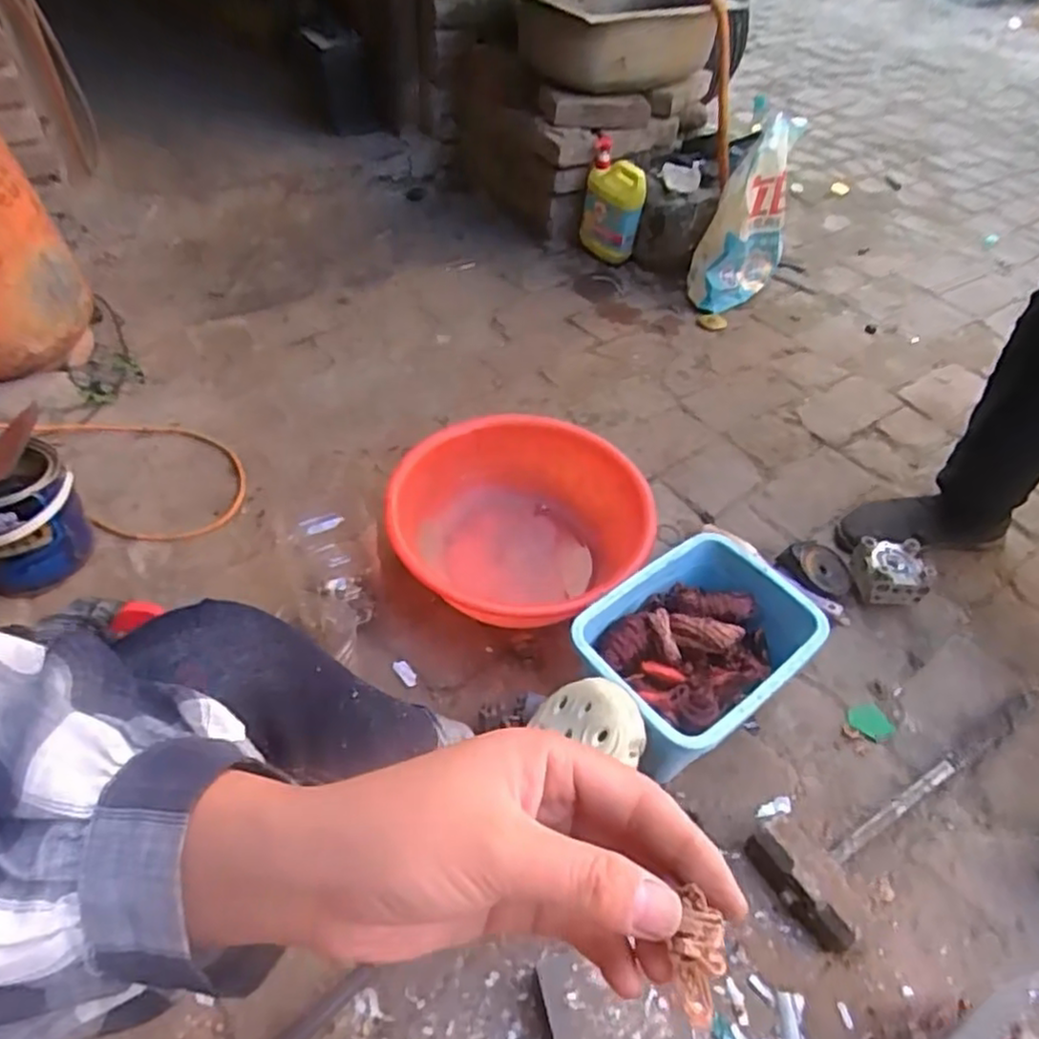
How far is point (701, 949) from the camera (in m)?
0.21
